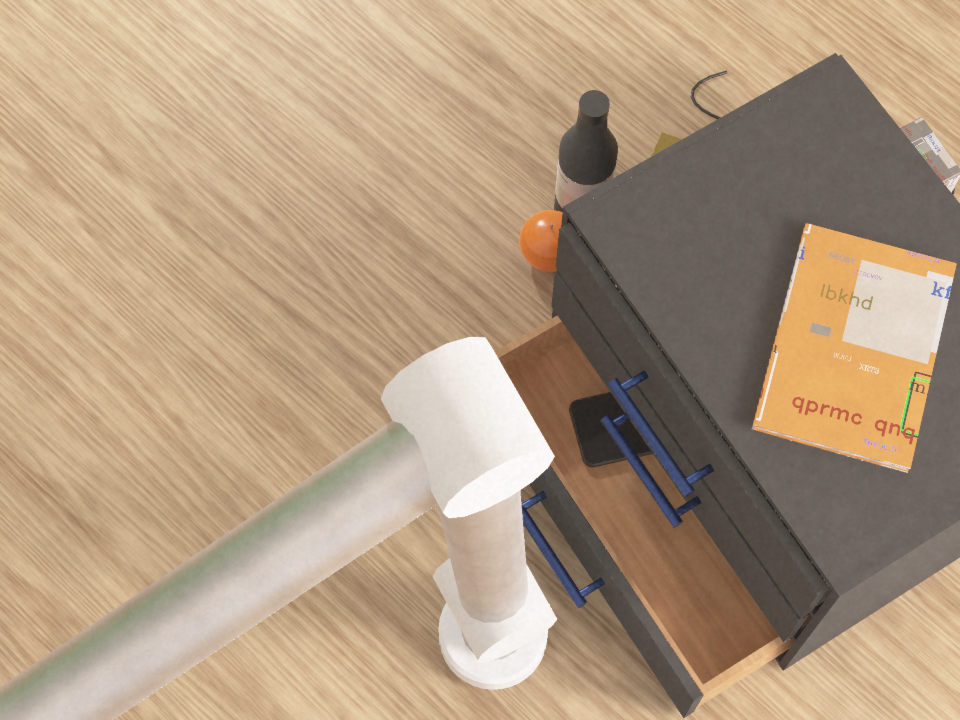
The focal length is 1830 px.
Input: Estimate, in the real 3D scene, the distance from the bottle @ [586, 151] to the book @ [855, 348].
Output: 1.2 ft
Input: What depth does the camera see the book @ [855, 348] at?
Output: 5.3 ft
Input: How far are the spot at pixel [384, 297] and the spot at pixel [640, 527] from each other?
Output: 1.2 ft
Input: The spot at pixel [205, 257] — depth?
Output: 6.5 ft
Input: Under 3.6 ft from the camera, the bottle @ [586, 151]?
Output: nope
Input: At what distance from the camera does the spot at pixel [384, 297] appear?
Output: 6.4 ft
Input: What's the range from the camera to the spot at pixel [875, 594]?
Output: 5.5 ft
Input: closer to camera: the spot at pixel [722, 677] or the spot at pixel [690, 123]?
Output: the spot at pixel [722, 677]
